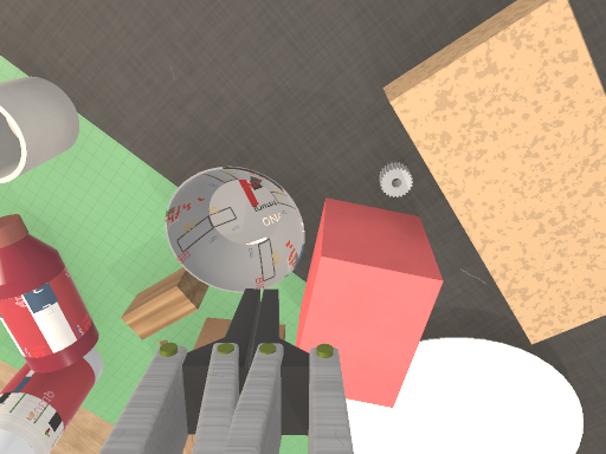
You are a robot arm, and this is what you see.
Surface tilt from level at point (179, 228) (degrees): 63 deg
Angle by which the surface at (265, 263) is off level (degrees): 57 deg
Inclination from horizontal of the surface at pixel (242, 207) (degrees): 0 deg
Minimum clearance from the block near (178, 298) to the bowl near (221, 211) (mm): 22 millimeters
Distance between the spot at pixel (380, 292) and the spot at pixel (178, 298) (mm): 153 millimeters
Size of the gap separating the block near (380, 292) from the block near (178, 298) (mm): 74 millimeters
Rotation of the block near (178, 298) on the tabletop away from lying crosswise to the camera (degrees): 34 deg
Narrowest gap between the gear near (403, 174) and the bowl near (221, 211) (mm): 56 millimeters
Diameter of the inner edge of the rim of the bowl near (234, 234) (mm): 87 millimeters
